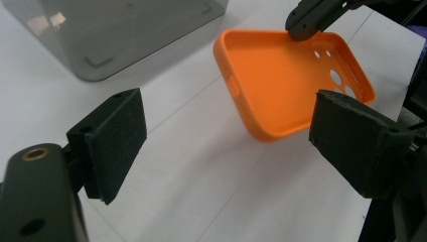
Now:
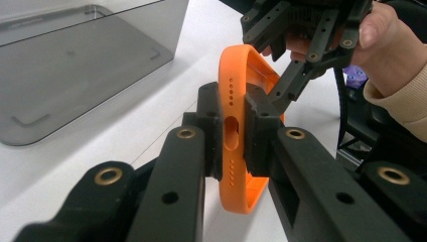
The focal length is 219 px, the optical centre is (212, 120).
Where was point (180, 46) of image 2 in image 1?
[232, 2]
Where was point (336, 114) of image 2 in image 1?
[405, 82]
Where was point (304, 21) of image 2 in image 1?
out of view
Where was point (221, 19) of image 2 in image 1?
out of view
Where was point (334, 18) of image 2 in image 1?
out of view
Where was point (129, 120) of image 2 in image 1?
[180, 69]
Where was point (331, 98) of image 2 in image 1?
[401, 64]
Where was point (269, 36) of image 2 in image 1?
out of view
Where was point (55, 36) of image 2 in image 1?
out of view
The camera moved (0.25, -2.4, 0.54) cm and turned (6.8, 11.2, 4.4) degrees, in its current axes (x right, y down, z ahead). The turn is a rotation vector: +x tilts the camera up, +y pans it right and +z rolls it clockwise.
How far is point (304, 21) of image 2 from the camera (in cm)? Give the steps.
Match in image 1: out of view, so can't triangulate
Estimated depth ~ 18.7 cm
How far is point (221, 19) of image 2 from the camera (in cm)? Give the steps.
Match in image 1: out of view, so can't triangulate
Estimated depth ~ 45.9 cm
